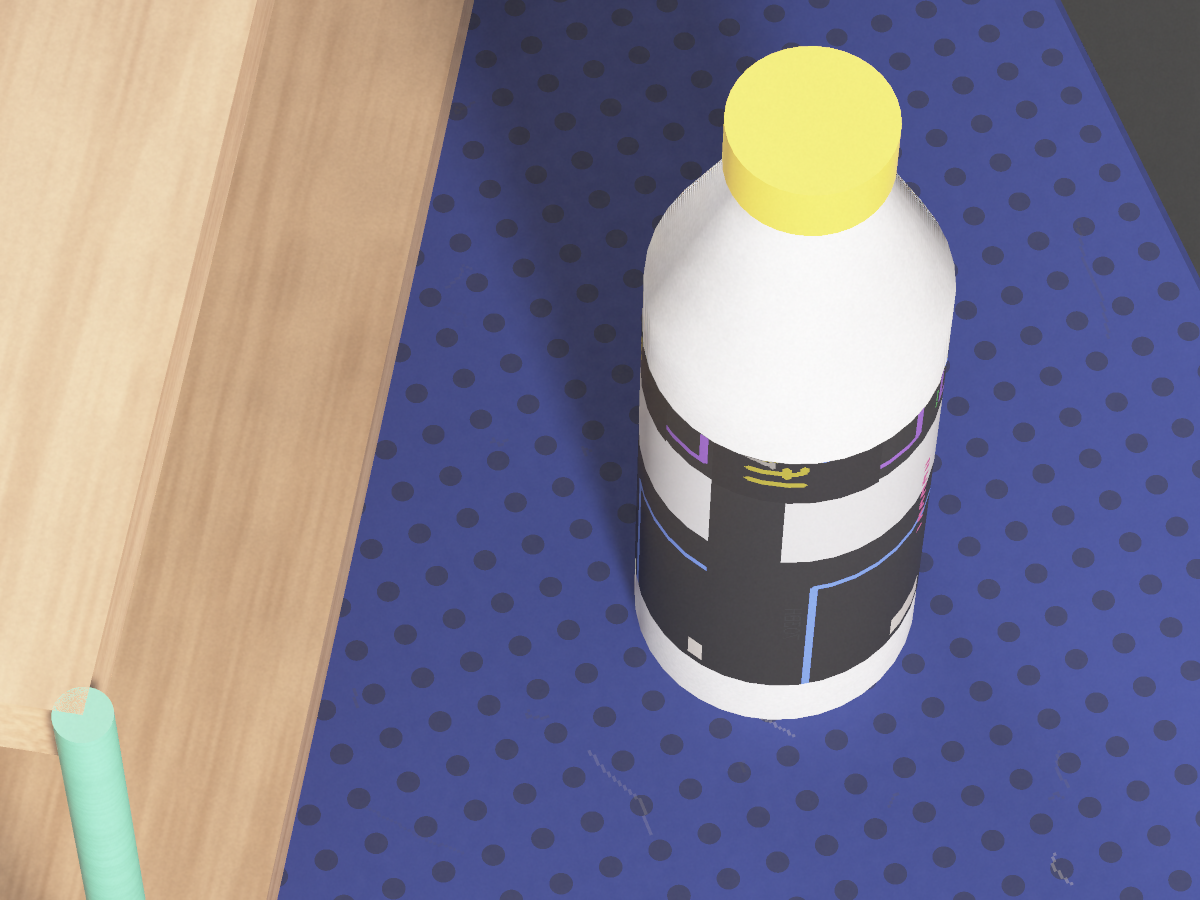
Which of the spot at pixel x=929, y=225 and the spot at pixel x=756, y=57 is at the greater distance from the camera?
the spot at pixel x=756, y=57

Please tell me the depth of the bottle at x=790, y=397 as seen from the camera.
90.0 cm

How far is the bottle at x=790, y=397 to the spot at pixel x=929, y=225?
4.0 cm

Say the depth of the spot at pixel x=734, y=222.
88.6 cm

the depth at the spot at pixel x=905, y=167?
107.0 cm

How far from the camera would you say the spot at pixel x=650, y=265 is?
91.4 cm

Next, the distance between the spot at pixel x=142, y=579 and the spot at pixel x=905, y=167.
18.6 cm

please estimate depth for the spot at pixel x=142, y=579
100.5 cm

